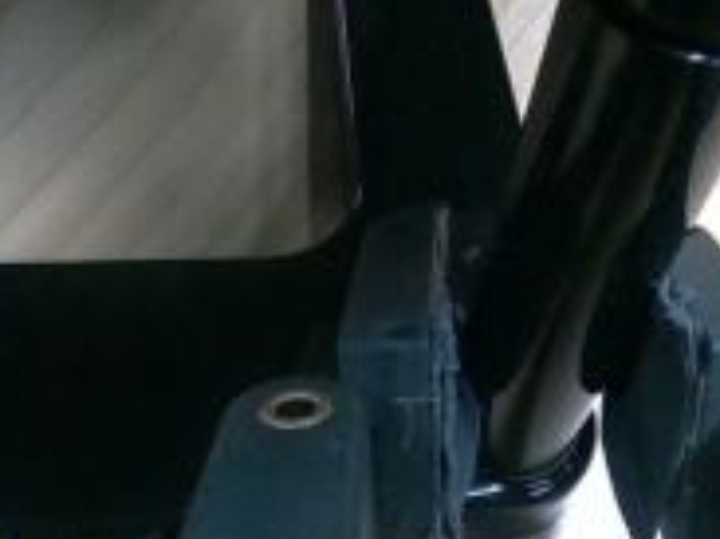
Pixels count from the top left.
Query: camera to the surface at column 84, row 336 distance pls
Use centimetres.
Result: 10.7 centimetres
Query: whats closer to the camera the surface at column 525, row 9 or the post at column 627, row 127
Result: the post at column 627, row 127
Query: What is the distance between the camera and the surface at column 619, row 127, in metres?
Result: 0.066 metres
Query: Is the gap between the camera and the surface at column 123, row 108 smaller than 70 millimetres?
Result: nope
